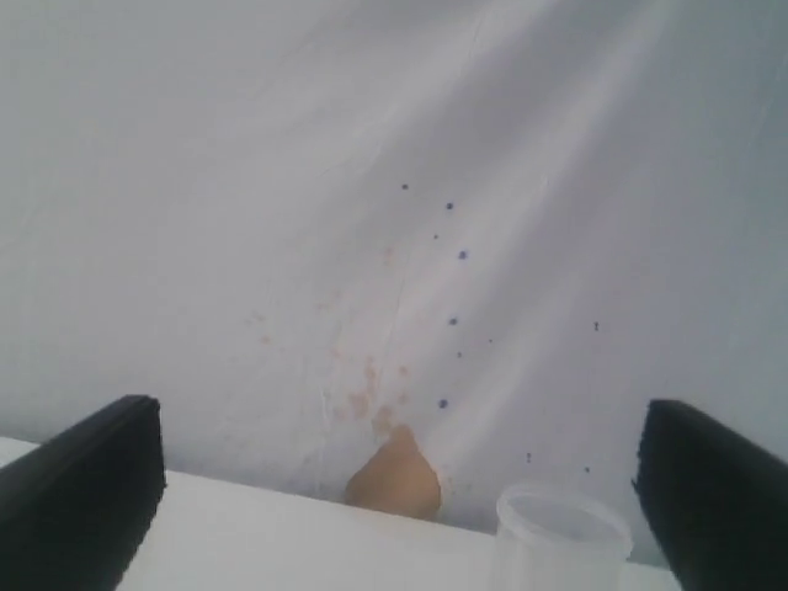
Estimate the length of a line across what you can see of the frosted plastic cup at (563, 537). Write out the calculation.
Actual size ≈ 11.0 cm
Opposite edges: (496, 537), (631, 537)
Size in pixels = 631 - 496 = 135 px
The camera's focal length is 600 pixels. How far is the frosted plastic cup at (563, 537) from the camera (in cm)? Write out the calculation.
Depth = focal length × actual size / size in pixels = 600 × 11.0 / 135 = 48.9 cm
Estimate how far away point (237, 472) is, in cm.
78.0
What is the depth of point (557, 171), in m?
0.742
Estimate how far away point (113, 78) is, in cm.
72.7
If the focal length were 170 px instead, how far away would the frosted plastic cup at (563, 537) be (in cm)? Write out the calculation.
Depth = focal length × actual size / size in pixels = 170 × 11.0 / 135 = 13.9 cm
